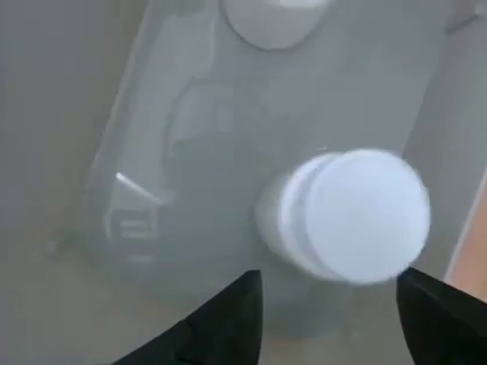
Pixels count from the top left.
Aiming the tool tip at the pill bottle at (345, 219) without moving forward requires three millimetres right and twenty-two millimetres up.
